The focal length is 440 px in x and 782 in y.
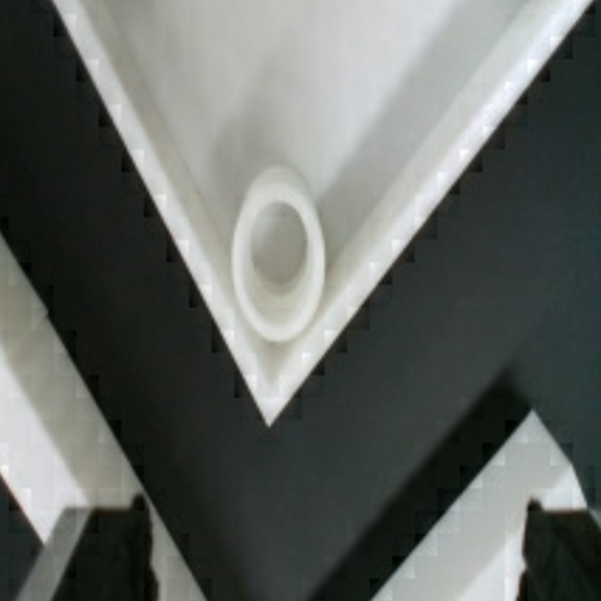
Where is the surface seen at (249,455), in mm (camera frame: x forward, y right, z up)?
(198, -23, -39)

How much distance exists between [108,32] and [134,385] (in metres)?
0.081

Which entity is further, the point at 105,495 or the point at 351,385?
the point at 351,385

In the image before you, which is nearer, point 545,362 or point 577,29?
point 577,29

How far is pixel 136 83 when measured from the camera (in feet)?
0.526

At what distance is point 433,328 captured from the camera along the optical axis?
0.191m

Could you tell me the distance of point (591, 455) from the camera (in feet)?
0.671

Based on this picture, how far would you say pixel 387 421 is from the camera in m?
0.198

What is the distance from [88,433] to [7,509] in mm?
59

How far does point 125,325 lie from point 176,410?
0.029m

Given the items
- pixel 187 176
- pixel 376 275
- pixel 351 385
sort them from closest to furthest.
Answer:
pixel 376 275
pixel 187 176
pixel 351 385

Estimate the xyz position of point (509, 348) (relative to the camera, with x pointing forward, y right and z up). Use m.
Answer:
(0.194, 0.091, -0.012)

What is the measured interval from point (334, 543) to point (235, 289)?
0.090 metres

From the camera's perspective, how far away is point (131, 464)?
0.196m

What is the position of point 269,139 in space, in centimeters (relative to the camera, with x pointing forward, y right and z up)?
(17.7, -1.2, 3.6)

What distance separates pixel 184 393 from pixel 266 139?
71mm

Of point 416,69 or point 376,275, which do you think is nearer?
point 376,275

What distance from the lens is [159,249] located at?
7.16 inches

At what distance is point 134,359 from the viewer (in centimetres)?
18.9

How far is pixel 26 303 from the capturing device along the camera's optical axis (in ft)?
0.570

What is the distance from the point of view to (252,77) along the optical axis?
173mm

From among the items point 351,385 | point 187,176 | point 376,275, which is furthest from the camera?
point 351,385
